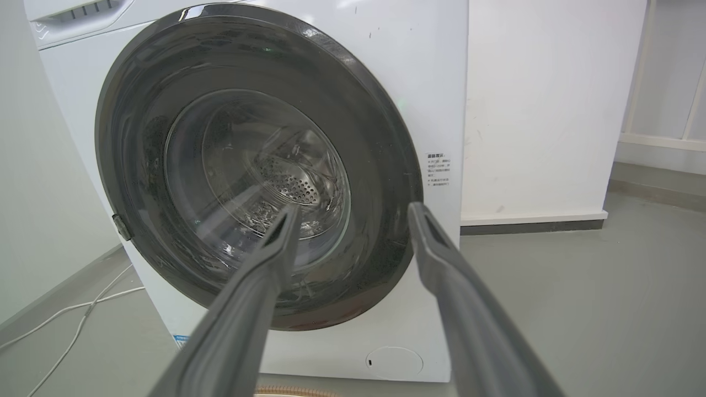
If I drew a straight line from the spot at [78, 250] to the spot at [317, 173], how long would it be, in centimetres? My estimate is 132.7 cm.
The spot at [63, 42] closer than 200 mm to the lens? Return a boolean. false
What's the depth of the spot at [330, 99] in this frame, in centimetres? Its depth is about 32.2 cm.
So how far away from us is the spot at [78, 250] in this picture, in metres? Around 1.124 m.
